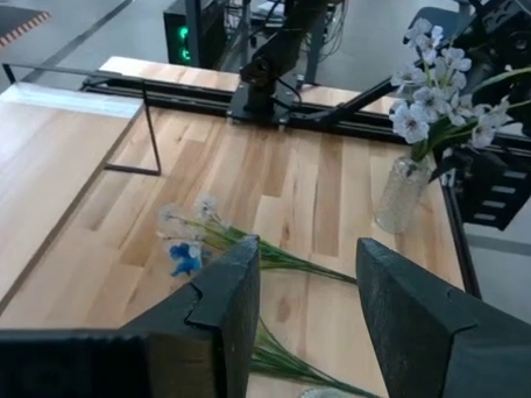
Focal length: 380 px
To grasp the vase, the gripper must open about 2.0 inches.
